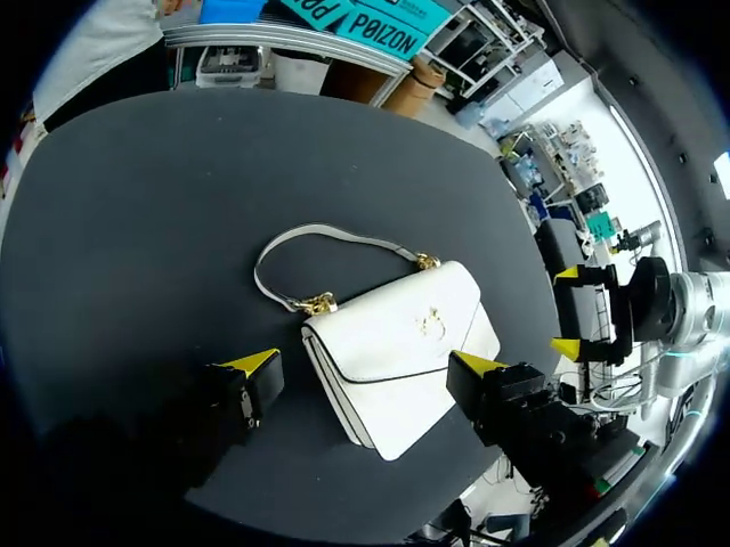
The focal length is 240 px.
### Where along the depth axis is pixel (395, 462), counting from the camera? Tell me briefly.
Close to 207 mm.

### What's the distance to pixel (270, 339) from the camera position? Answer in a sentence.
I'd estimate 195 mm.

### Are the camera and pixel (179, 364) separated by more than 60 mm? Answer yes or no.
Yes.

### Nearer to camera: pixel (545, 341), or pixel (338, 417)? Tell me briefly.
Pixel (338, 417), I think.

